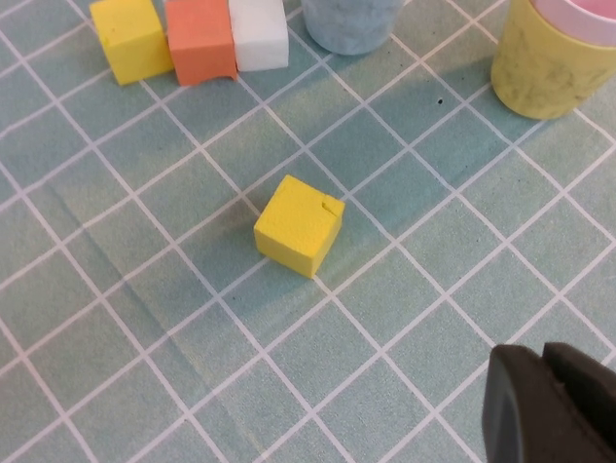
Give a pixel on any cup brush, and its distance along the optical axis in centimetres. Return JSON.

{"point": null, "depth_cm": null}

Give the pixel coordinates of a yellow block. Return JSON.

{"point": [300, 225]}

